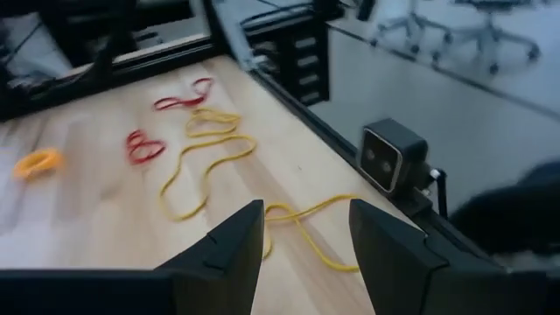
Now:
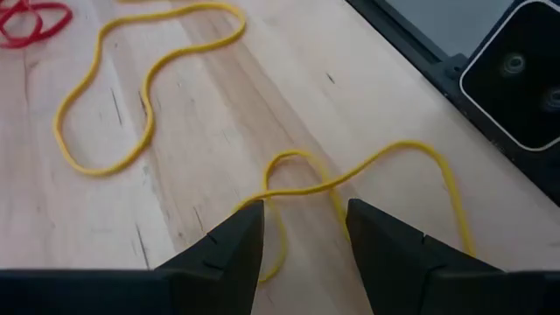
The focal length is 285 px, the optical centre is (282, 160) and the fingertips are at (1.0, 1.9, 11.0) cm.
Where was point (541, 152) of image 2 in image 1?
[394, 192]
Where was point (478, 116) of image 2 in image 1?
[369, 179]
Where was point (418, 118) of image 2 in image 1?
[345, 184]
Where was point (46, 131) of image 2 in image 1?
[154, 199]
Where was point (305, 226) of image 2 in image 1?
[283, 236]
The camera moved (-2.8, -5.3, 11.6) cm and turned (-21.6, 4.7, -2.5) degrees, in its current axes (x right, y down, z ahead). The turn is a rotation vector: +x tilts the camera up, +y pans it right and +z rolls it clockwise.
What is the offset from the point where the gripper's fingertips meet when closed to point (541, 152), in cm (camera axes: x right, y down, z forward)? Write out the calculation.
Same point in image 1: (394, 192)
Lens distortion: small
Corrected for the turn = (394, 192) rotated by (21.6, -4.7, 2.5) degrees = (371, 88)
Shift in x = 371 − 541 = -170 px
Pixels from centre = 371 − 282 = 89 px
Depth = (focal length × move right − pixels from centre × move ahead) / shift = (285 × (-2.8) − 89 × 11.6) / (-170) = (-798 − 1032.4) / (-170) = -1830.4 / (-170) = 10.8 cm
Right of the camera ≈ 10.0 cm
Down from the camera ≈ -0.3 cm
Offset = (right, down, depth) − fingertips = (10.0, -0.3, 10.8) − (1.0, 1.9, 11.0) = (9.0, -2.2, -0.2) cm
Is that point where the fingertips would close? no
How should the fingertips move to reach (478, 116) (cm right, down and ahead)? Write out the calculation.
Same point in image 1: (369, 179)
Lens distortion: small
Corrected for the turn = (369, 179) rotated by (21.6, -4.7, 2.5) degrees = (349, 73)
Shift in x = 349 − 478 = -129 px
Pixels from centre = 349 − 282 = 67 px
Depth = (focal length × move right − pixels from centre × move ahead) / shift = (285 × (-2.8) − 67 × 11.6) / (-129) = (-798 − 777.2) / (-129) = -1575.2 / (-129) = 12.2 cm
Right of the camera = (x − centre x) × depth / focal length = (478 − 282) × 12.2 / 285 = 8.4 cm
Down from the camera = (y − centre y) × depth / focal length = (116 − 160) × 12.2 / 285 = -1.9 cm
Offset = (right, down, depth) − fingertips = (8.4, -1.9, 12.2) − (1.0, 1.9, 11.0) = (7.4, -3.8, 1.2) cm
Is that point where the fingertips would close? no
